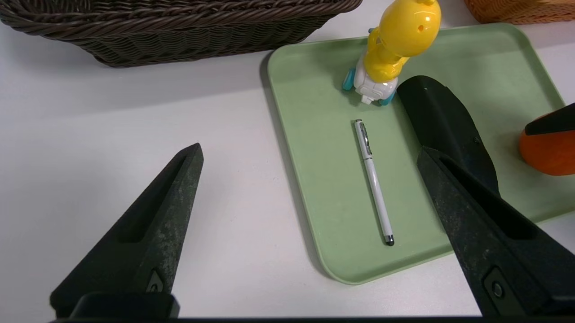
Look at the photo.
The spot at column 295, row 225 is 0 mm above the table.
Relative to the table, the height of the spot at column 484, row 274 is 209 mm.
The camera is 286 mm above the table.
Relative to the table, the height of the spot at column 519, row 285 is 222 mm.
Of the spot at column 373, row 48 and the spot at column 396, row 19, the spot at column 396, row 19 is higher.
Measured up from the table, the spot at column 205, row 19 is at 99 mm.
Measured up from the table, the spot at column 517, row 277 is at 222 mm.
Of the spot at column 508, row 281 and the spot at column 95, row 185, the spot at column 95, row 185 is lower.
